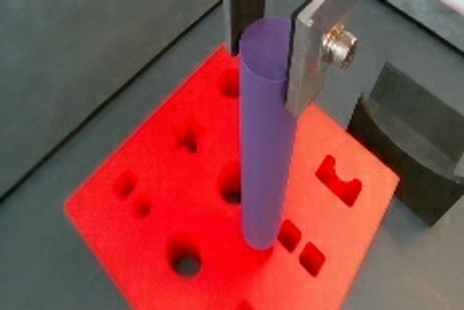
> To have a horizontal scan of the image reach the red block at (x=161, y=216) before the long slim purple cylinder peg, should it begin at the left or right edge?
left
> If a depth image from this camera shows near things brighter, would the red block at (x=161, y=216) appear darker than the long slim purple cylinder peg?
yes
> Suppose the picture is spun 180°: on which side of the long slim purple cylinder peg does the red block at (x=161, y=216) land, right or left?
right
